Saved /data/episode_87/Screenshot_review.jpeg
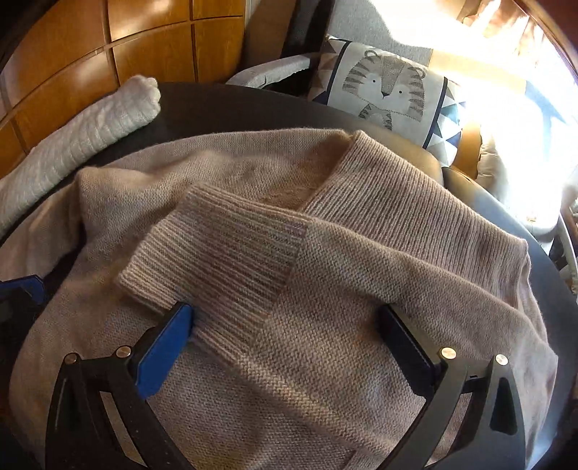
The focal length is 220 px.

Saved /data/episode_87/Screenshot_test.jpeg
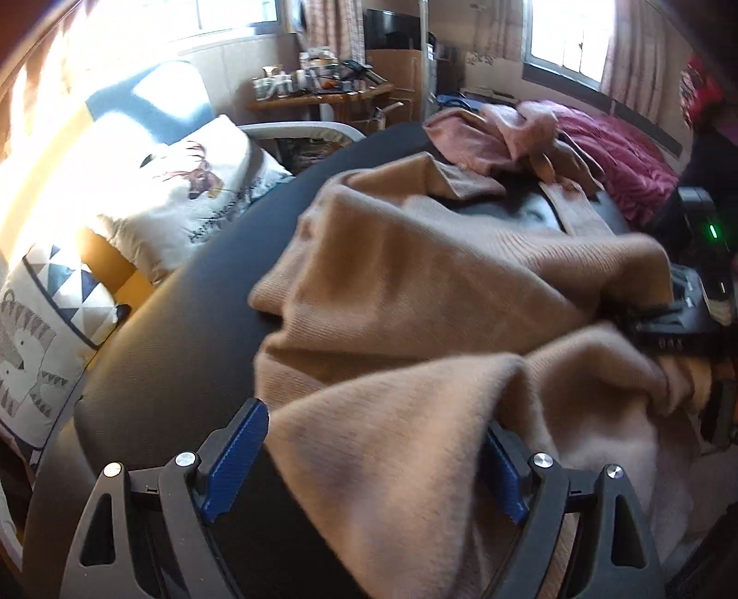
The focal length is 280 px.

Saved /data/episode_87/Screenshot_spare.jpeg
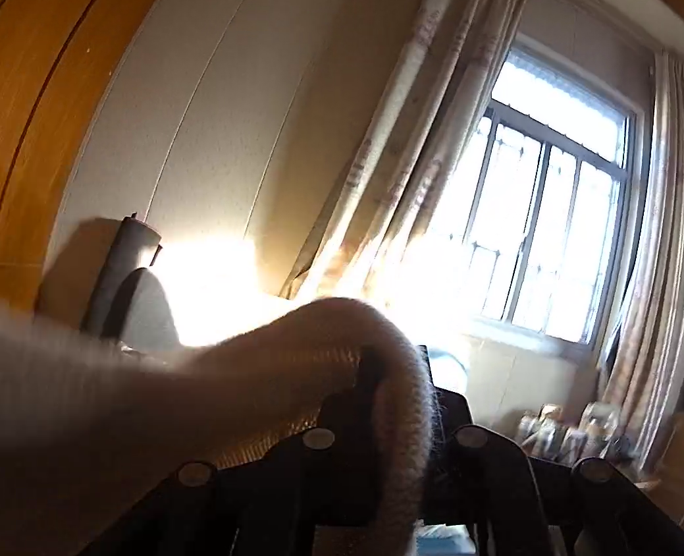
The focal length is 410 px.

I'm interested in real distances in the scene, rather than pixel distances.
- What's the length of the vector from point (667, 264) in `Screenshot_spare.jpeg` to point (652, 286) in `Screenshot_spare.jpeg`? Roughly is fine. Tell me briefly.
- approx 0.14 m
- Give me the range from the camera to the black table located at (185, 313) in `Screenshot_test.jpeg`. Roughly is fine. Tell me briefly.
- Depth: 0.22 m.
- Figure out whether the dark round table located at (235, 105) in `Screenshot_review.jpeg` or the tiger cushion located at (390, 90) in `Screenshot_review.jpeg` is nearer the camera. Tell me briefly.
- The dark round table is closer.
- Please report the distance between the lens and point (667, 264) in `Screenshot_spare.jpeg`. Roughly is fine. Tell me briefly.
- It's 1.43 m away.
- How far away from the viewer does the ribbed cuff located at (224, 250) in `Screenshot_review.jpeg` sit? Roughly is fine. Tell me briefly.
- Depth: 0.12 m.
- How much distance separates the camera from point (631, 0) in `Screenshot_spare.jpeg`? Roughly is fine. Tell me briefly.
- Around 1.27 m.
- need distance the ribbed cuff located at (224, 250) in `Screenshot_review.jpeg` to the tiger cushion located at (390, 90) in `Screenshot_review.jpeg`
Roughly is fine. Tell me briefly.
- Estimated: 0.66 m.
